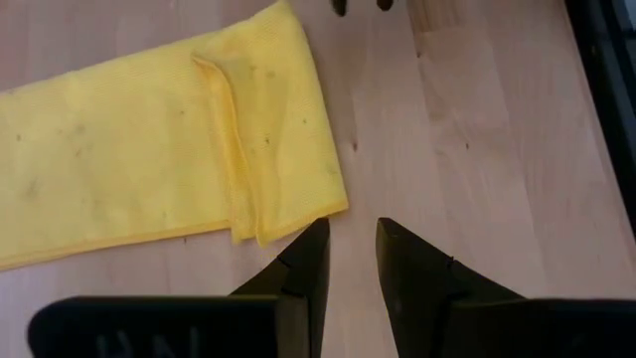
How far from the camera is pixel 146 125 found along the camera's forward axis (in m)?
0.246

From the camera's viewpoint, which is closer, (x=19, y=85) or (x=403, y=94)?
(x=403, y=94)

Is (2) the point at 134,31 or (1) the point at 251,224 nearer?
(1) the point at 251,224

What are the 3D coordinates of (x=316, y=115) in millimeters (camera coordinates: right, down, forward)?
(-3, -43, 211)

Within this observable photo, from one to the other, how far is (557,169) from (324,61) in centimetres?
16.3

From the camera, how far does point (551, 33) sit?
0.202m

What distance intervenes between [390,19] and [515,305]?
227 mm

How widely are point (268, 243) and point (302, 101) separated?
3.74 inches

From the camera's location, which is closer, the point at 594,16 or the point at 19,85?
the point at 594,16

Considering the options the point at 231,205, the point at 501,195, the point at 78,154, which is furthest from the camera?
the point at 78,154

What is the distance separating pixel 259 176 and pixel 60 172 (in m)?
0.172

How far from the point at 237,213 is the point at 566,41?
0.782 feet

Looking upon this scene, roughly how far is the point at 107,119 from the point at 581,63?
337mm

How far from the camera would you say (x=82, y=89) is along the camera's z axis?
10.41 inches

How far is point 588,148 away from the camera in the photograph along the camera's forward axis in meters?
0.186

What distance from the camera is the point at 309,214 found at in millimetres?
203

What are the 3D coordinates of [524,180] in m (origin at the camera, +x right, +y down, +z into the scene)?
(0.121, -0.001, 0.190)

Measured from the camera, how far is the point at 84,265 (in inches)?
9.24

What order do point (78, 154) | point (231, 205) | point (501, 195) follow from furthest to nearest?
point (78, 154), point (231, 205), point (501, 195)

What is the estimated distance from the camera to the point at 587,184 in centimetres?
18.3

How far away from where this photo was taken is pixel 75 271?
0.235 meters

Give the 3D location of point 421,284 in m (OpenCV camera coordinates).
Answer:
(0.021, 0.021, 0.067)

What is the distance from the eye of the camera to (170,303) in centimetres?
3.5
